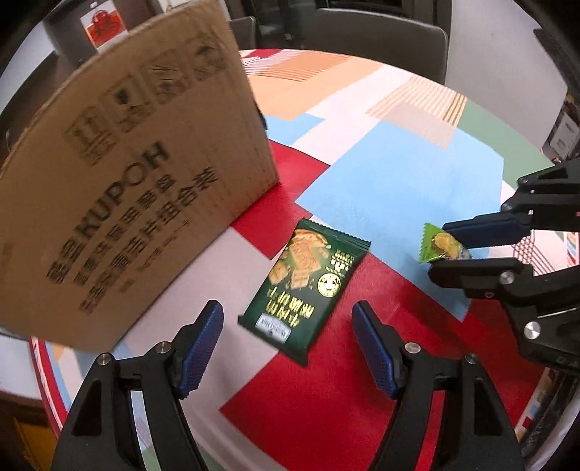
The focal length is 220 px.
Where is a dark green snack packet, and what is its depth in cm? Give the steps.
Pixel: (305, 290)
Edges: (271, 269), (335, 303)
Span in the image = sqrt((335 - 271)**2 + (303 - 269)**2) = 72 px
Actual span ~ 4.5 cm
Distance from the camera = focal length * actual span / span in the image = 220 * 4.5 / 72 = 13.8 cm
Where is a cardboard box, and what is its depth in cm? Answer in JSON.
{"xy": [127, 181], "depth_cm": 8.6}
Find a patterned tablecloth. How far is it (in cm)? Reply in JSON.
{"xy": [399, 174], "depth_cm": 16.8}
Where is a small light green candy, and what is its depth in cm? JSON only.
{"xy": [440, 248], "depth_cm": 9.7}
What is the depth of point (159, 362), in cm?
6.4
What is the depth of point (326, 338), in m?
0.13
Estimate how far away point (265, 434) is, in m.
0.10
